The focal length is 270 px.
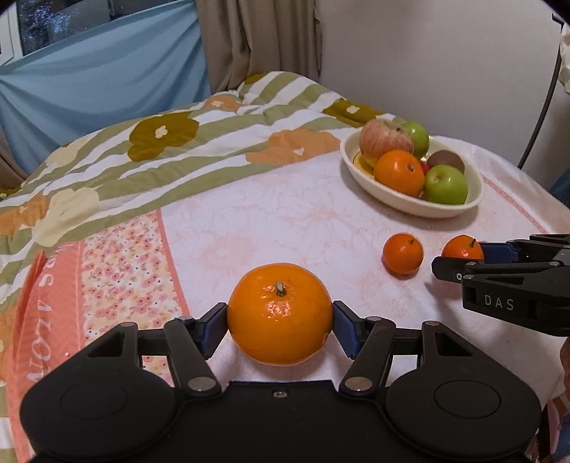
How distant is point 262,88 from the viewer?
1.012 m

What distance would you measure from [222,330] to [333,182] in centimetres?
23.6

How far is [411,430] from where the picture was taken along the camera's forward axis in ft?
0.135

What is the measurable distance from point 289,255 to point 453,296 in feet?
0.517

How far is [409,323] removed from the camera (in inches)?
7.38

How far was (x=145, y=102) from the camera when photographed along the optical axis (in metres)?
1.102

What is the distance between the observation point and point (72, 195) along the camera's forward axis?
0.618 meters

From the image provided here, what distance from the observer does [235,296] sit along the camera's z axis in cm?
13.8

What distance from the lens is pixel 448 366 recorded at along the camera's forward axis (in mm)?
60

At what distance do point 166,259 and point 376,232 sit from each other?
208mm

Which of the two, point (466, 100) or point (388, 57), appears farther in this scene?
point (388, 57)

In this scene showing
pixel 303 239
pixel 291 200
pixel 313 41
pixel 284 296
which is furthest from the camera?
pixel 313 41

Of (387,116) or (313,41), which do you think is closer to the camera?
(387,116)

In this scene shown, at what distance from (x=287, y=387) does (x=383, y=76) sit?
4.260ft

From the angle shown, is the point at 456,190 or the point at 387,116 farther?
the point at 387,116

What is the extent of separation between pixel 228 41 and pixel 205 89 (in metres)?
0.338

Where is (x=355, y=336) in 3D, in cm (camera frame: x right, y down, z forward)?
(3.2, 3.8, 10.6)

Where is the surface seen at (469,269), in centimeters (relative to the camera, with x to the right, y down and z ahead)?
(12.1, 1.4, 13.9)

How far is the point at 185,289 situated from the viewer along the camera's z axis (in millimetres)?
217

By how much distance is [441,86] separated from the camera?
75.1cm

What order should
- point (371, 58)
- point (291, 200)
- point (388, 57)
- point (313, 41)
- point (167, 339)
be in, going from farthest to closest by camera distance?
point (313, 41)
point (371, 58)
point (388, 57)
point (291, 200)
point (167, 339)

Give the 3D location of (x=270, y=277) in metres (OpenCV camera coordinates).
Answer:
(-0.005, 0.015, 0.137)

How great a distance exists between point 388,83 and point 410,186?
3.441 feet
